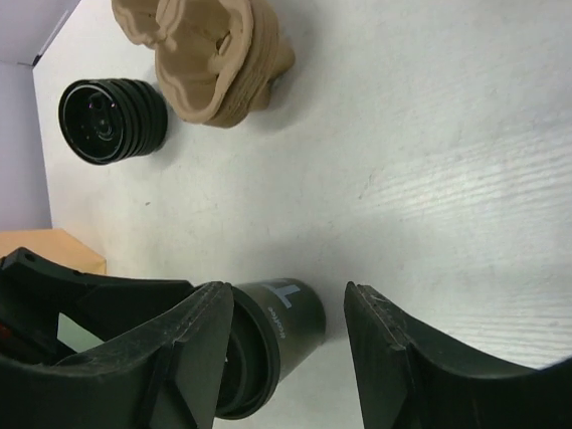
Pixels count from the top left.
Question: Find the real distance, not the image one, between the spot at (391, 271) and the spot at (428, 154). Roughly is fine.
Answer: about 8 cm

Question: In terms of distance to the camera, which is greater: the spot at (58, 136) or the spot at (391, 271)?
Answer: the spot at (58, 136)

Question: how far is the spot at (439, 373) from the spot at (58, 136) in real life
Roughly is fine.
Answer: about 82 cm

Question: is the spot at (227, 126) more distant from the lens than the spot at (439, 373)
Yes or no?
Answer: yes

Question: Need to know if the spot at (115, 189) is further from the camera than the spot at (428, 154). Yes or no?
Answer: yes

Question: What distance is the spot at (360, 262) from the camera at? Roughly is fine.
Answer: about 30 cm

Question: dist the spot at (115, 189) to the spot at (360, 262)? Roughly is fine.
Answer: about 42 cm

